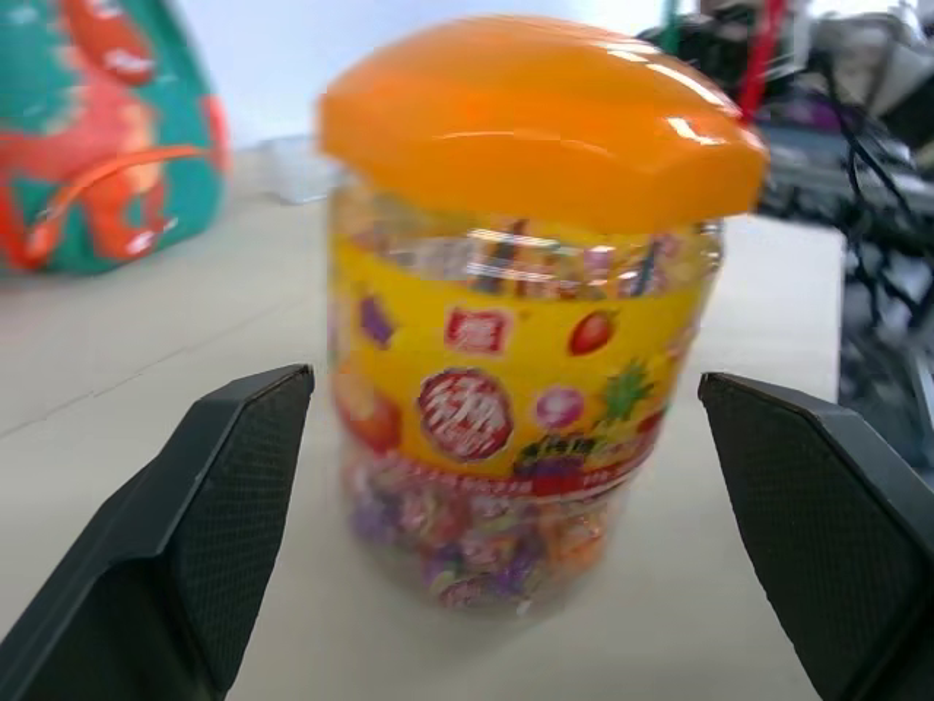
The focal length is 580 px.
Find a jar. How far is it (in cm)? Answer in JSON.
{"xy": [526, 291], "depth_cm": 13.3}
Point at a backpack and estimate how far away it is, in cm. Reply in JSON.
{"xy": [88, 132], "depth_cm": 35.3}
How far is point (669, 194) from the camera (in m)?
0.126
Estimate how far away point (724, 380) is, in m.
0.097
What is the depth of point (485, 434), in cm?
15.2
